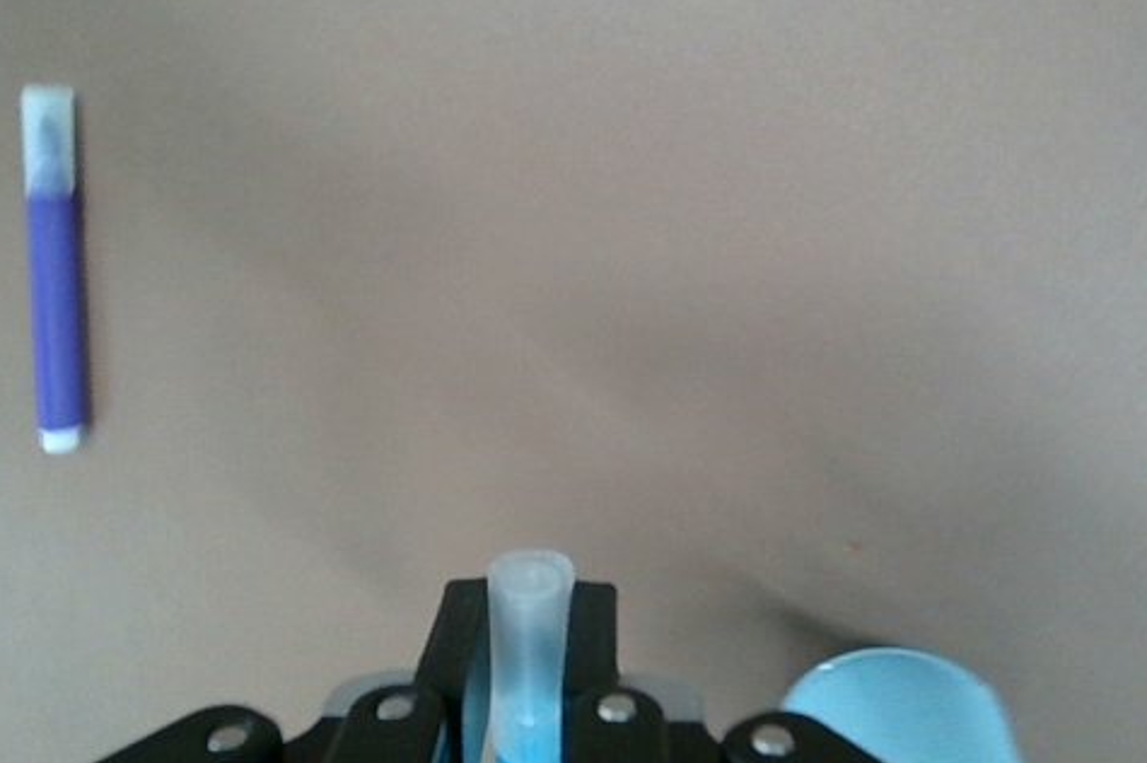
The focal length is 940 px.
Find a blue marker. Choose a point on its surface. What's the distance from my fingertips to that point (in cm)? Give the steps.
Where the fingertips would meet: pixel (535, 643), depth ≈ 16.4 cm
Blue marker: pixel (47, 105), depth ≈ 32.3 cm
Ahead = object depth - fingertip depth = 32.3 - 16.4 = 15.9 cm
Right of the fingertips ≈ -18.1 cm
Down from the fingertips ≈ -12.9 cm
Total distance = sqrt(ahead^2 + right^2 + down^2) = sqrt(15.9^2 + (-18.1)^2 + (-12.9)^2) = 27.3 cm
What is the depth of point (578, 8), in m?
0.294
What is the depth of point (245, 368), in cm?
34.2
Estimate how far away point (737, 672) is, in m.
0.340
